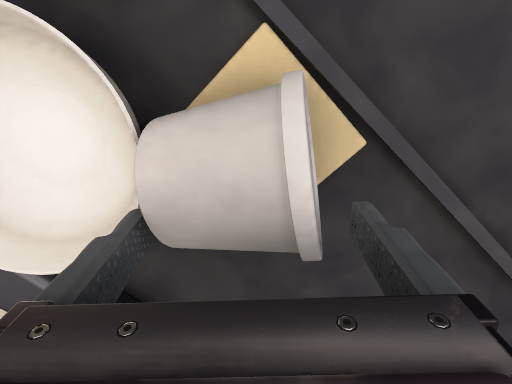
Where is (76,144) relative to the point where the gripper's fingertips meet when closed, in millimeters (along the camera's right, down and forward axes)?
(-116, -48, 30)

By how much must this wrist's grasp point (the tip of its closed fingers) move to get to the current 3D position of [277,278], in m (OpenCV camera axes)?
(0.021, 0.056, 0.081)

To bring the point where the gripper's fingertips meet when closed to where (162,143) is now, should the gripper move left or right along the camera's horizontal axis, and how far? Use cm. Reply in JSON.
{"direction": "left", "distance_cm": 3.9}

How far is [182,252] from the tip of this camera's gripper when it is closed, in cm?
9.7

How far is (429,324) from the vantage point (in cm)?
6.5

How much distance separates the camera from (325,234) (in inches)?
8.96

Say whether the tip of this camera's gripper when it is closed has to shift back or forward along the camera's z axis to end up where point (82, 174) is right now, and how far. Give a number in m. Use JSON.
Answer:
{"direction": "forward", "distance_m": 0.038}

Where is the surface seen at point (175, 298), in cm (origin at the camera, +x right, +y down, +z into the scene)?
(-7.0, 9.3, 25.3)

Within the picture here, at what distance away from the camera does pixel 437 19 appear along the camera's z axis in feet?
0.56

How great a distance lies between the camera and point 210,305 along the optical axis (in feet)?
0.24

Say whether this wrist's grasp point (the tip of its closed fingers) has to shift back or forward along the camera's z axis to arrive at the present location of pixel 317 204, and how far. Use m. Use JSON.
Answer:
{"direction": "forward", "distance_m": 0.022}

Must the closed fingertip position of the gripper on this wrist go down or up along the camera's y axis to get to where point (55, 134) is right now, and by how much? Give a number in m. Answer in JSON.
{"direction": "up", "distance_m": 0.054}

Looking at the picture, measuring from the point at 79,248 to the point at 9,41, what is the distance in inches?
4.92

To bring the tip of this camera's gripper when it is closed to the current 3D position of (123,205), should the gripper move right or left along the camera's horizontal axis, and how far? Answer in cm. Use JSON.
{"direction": "left", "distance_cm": 8.5}

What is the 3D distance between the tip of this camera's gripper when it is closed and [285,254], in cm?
8.4

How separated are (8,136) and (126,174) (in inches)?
3.18

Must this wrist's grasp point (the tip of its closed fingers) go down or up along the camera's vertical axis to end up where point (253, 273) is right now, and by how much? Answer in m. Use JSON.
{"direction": "down", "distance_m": 0.052}

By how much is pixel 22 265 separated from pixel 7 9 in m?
0.14

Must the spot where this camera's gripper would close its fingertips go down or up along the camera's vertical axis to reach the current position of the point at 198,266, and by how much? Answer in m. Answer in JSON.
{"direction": "down", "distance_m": 0.045}

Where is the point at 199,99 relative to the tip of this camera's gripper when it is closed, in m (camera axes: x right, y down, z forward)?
(-0.032, -0.075, 0.021)
